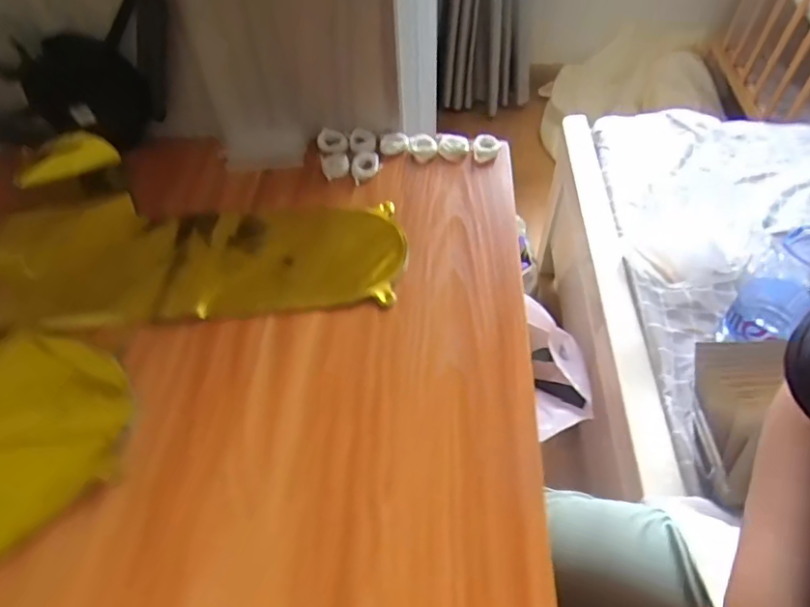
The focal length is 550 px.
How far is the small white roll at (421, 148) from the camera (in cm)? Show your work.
Opposite edges: (422, 133), (422, 163)
Physical size ≈ 3.1 cm
Size in pixels = 163 - 133 = 30 px
Depth = focal length · physical size / size in pixels = 550 · 3.1 / 30 = 56.8 cm
